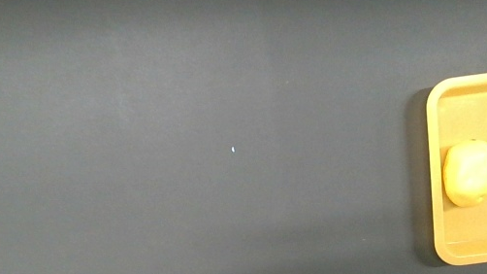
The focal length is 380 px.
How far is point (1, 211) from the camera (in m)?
0.547
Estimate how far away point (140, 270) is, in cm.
55.9
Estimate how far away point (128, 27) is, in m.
0.514
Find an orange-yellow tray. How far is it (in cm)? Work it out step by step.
Pixel: (486, 107)
Endpoints: (478, 75), (478, 262)
Size in the image = 262 - 75 = 187 px
True size ≈ 26.0 cm
Distance = focal length * true size / size in the image = 380 * 26.0 / 187 = 52.8 cm
